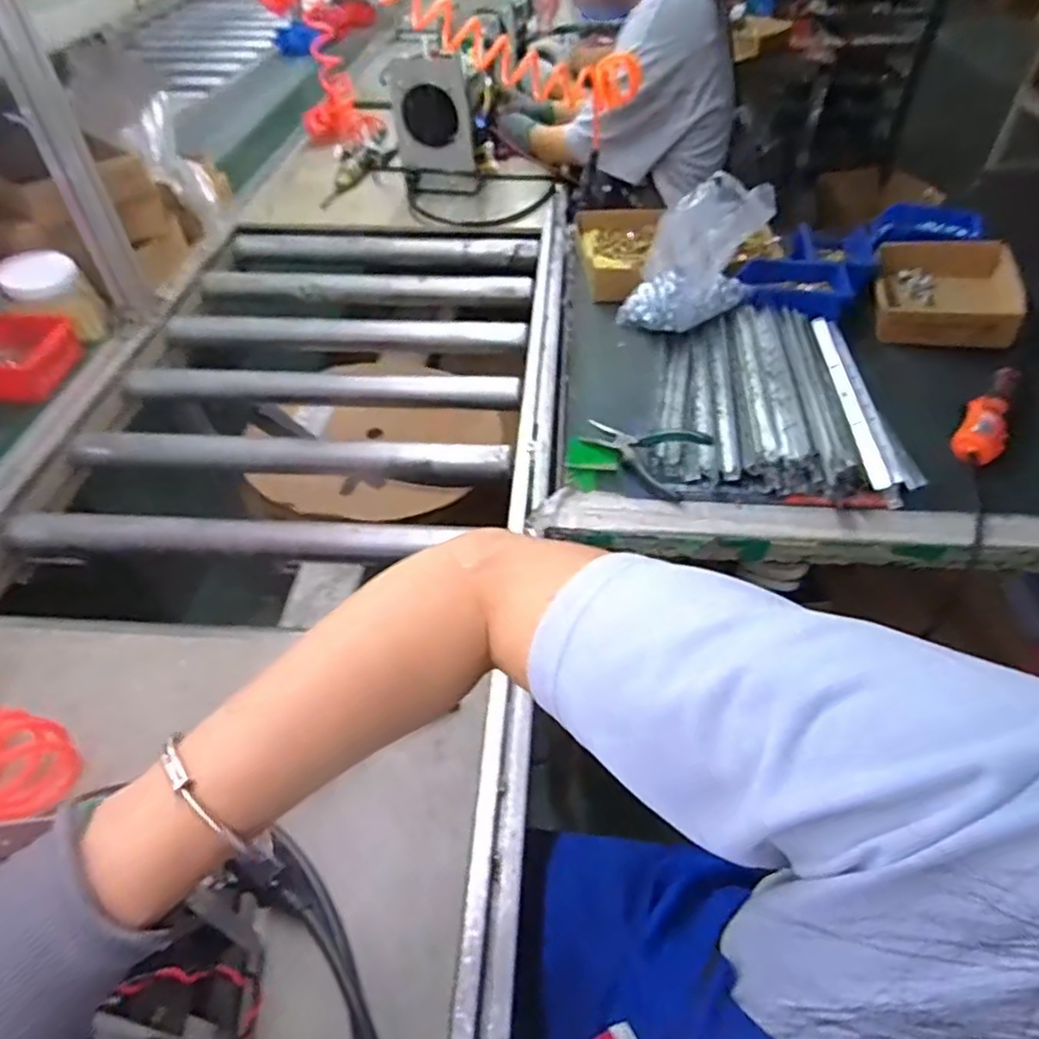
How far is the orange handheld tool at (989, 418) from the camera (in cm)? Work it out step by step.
Opposite edges: (1012, 367), (968, 464)
Actual span parallel to the image plane ≈ 13.2 cm
Span in the image = √((1012 - 968)² + (464 - 367)²) = 107 px
Focal length ≈ 680 px
Distance = focal length × actual span / span in the image = 680 × 13.2 / 107 = 83.9 cm
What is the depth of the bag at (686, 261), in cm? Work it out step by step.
Opposite edges: (729, 174), (655, 332)
Actual span parallel to the image plane ≈ 24.6 cm
Span in the image = √((729 - 655)² + (332 - 174)²) = 174 px
Distance = focal length × actual span / span in the image = 680 × 24.6 / 174 = 96.1 cm
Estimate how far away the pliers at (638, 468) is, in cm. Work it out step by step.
Opposite edges: (581, 439), (683, 497)
Actual span parallel to the image plane ≈ 13.8 cm
Span in the image = √((683 - 581)² + (497 - 439)²) = 117 px
Distance = focal length × actual span / span in the image = 680 × 13.8 / 117 = 80.2 cm
